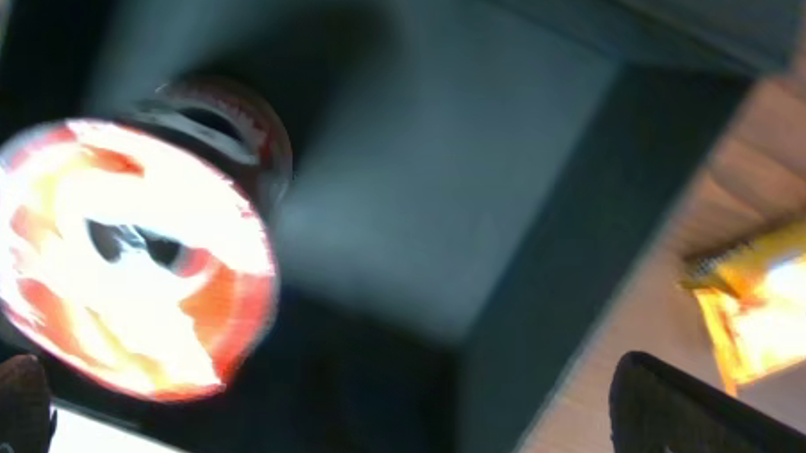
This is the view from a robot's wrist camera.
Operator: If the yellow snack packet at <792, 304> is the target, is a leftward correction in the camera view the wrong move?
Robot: yes
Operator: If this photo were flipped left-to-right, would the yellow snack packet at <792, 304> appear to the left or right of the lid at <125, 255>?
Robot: left
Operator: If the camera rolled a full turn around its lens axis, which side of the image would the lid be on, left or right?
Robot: left
